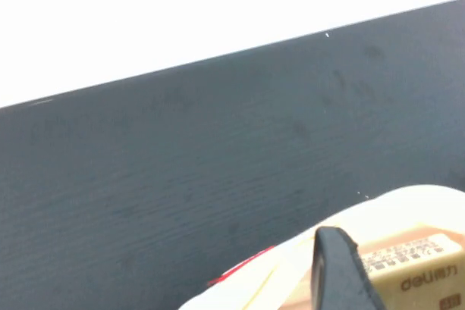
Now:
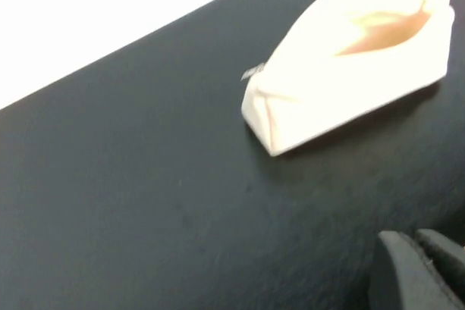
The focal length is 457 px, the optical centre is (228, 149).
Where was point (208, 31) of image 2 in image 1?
[147, 128]
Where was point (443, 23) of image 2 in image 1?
out of view
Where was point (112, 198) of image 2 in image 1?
out of view
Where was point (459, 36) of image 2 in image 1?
out of view
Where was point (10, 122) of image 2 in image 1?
out of view
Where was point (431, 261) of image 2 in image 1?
on the gripper
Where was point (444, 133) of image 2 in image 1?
out of view
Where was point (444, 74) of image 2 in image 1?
out of view
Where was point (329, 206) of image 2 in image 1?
out of view
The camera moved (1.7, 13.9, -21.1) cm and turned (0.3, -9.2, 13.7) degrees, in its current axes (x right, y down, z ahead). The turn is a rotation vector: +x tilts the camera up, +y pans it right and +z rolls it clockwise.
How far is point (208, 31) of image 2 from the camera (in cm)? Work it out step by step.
In image 1: (147, 128)
Lens distortion: small
Without the rotation = (147, 128) rotated by (-0.3, 9.2, -13.7) degrees = (218, 142)
Shift in y = 142 - 31 = 111 px
Pixels from centre = 142 - 149 = -7 px
Depth = (focal length * move down - pixels from centre * move ahead) / shift = (457 * 13.9 - (-7) * (-21.1)) / 111 = (6352.3 - 147.7) / 111 = 6204.6 / 111 = 55.9 cm
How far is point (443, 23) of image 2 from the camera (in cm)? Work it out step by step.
In image 1: out of view, so can't triangulate
Estimated depth ~ 40.1 cm
